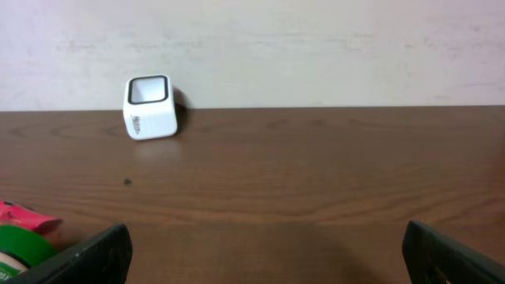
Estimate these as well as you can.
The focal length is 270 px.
Exercise: find the lateral displacement from the fingertips to the thin red crinkly packet seen at (17, 215).
Estimate: 29.3 cm to the left.
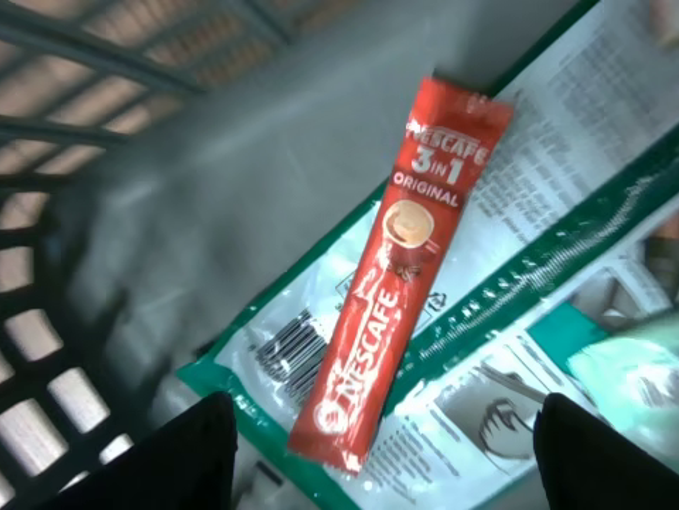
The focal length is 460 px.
Exercise: find the lateral displacement from the fingertips to the thin red crinkly packet seen at (457, 122).
Estimate: 2.7 cm to the right.
